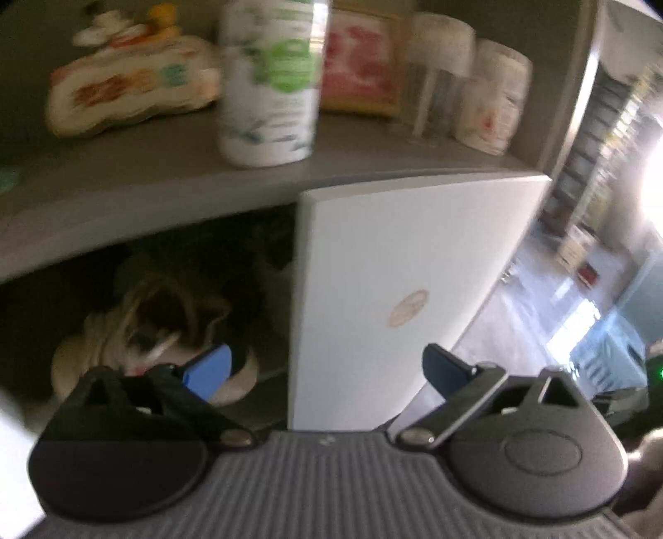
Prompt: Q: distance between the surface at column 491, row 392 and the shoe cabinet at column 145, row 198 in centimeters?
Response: ~19.4 centimeters

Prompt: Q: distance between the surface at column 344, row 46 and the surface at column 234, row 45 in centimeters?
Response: ~21.6 centimeters

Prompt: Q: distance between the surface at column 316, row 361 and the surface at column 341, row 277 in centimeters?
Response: ~11.9 centimeters

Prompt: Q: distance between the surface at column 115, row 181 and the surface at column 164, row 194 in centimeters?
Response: ~5.4 centimeters

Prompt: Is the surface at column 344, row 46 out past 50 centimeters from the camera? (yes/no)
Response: no

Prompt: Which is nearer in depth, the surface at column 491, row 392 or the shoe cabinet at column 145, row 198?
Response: the surface at column 491, row 392

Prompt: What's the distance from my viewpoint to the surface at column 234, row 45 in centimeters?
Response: ~15.3 centimeters

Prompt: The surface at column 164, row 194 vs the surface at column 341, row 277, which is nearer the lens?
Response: the surface at column 164, row 194

